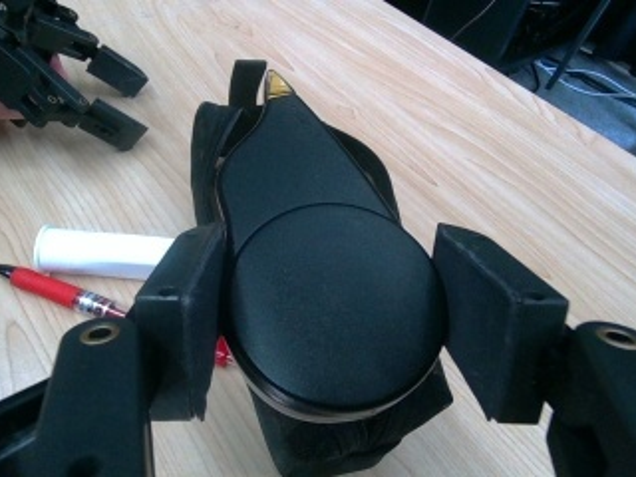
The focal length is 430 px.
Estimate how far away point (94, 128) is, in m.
0.283
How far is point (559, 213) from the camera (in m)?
0.318
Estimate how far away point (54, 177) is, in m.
0.288
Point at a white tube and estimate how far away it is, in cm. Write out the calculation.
Pixel: (120, 255)
Edge pixels: (100, 274), (104, 232)
Size in pixels = sqrt((104 - 100)^2 + (274 - 232)^2) = 42 px
True size: about 2.3 cm
Depth = focal length * true size / size in pixels = 430 * 2.3 / 42 = 23.5 cm
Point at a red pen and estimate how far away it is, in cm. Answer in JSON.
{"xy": [56, 291], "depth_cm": 22.6}
